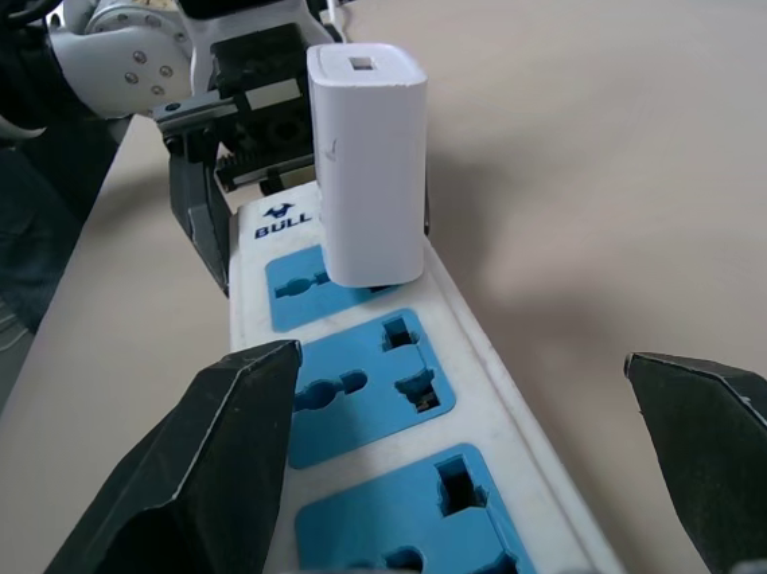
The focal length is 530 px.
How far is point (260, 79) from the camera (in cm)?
17.8
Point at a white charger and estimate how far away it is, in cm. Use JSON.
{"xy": [369, 86], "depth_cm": 10.3}
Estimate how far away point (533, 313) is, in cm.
16.5
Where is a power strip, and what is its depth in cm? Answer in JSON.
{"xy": [369, 445], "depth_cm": 10.3}
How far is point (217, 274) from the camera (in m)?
0.161
